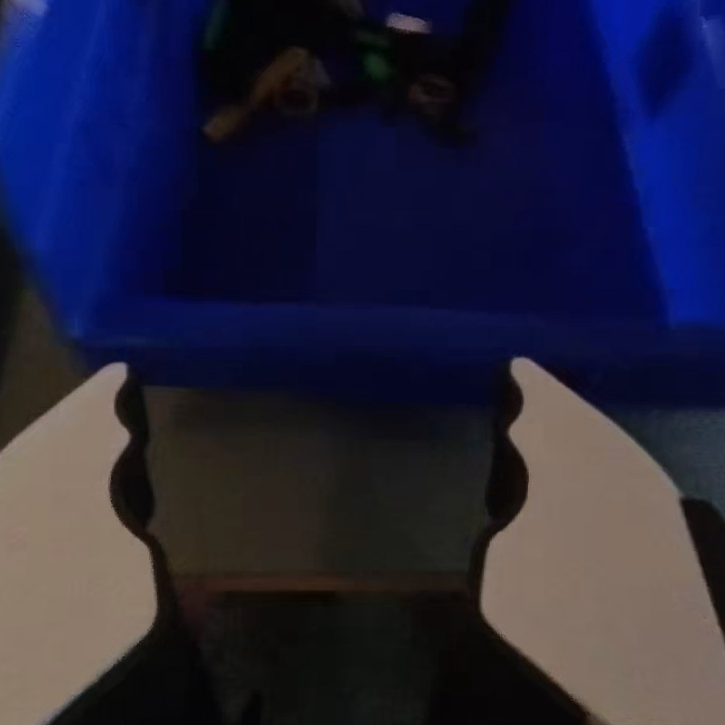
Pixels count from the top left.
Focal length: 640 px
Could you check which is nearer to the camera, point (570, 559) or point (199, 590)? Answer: Looks like point (570, 559).
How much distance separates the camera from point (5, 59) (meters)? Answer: That's 0.138 m.
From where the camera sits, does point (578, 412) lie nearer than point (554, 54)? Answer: yes
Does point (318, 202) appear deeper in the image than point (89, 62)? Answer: yes
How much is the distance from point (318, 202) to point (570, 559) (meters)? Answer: Straight line: 0.203 m.
